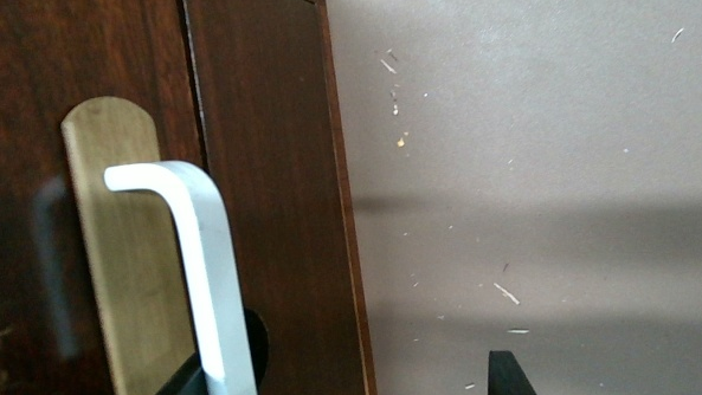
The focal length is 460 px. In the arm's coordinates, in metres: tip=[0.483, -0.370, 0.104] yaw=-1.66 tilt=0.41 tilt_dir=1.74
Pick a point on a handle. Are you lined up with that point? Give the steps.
Handle: at (180, 182)
Spot straight below the gripper: (440, 265)
Error right in the picture ≈ -0.031 m
Error up in the picture ≈ 0.073 m
Picture right, in the arm's axes = (cos(yaw), sin(yaw)) = (cos(-1.66), sin(-1.66)) = (-0.089, -0.996)
Picture up, in the arm's axes = (-sin(yaw), cos(yaw)) = (0.996, -0.089)
Move = error right * picture right + error up * picture up = -0.031 * (-0.089, -0.996) + 0.073 * (0.996, -0.089) = (0.075, 0.024) m
Target = tip + move = (0.483, -0.370) + (0.075, 0.024) = (0.558, -0.346) m
Length of the move = sqrt(0.075^2 + 0.024^2) = 0.079 m
Lined up (within 0.02 m)? 0.079 >= 0.02, so no
